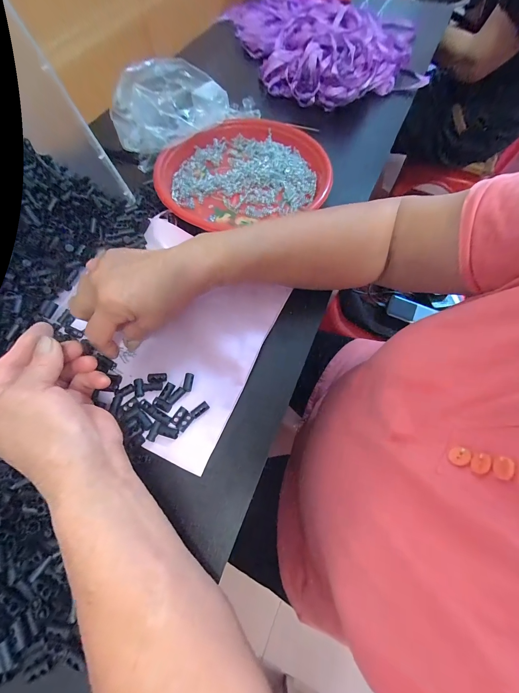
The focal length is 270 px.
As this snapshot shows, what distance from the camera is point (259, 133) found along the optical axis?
427 mm

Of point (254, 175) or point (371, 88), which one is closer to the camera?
point (254, 175)

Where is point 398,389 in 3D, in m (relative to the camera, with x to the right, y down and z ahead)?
(0.115, 0.036, 0.224)

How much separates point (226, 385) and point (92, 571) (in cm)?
16.5

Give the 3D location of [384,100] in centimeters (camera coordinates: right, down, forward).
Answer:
(23.9, -46.9, 51.5)

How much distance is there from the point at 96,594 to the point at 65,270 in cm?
31.5

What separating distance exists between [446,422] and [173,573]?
0.689ft

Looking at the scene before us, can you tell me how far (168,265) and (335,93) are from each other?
1.480ft

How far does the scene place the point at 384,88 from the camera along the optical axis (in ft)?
1.597

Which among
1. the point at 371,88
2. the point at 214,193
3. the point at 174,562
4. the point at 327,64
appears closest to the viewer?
the point at 174,562

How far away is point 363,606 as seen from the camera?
0.578ft

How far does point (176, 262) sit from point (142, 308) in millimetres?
52

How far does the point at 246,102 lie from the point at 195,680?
62.6 cm

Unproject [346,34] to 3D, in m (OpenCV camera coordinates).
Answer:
(0.140, -0.502, 0.434)

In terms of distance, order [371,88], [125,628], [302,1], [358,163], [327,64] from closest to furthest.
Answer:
1. [125,628]
2. [327,64]
3. [371,88]
4. [302,1]
5. [358,163]

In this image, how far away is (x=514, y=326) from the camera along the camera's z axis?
0.170 metres

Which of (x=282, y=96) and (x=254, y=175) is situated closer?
(x=254, y=175)

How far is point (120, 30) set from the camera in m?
0.491

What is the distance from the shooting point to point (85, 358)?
243 mm

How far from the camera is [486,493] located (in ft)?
0.476

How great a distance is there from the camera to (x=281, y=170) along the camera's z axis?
38.7cm

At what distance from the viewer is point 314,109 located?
0.486m

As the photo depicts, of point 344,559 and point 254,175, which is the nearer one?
point 344,559
